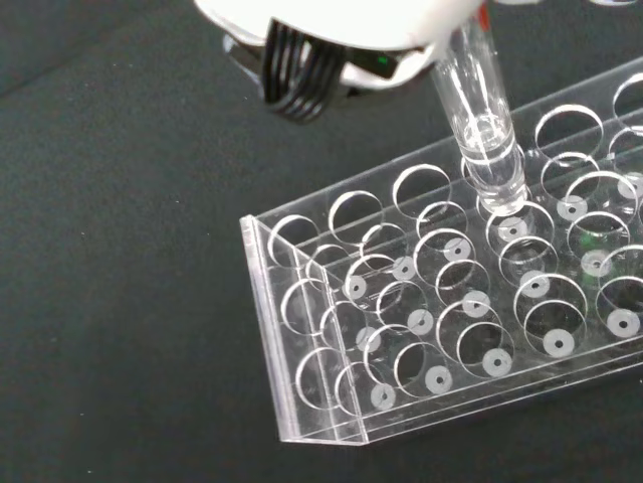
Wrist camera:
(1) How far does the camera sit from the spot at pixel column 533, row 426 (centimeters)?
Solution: 23.3 cm.
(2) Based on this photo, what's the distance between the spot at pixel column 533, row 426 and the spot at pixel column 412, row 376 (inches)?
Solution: 1.9 in.
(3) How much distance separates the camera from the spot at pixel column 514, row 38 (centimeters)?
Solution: 28.5 cm.
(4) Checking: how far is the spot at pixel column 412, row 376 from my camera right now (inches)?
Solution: 10.0 in.
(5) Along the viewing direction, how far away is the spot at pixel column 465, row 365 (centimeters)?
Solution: 24.7 cm.
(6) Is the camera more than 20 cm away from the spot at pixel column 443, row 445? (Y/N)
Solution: Y.
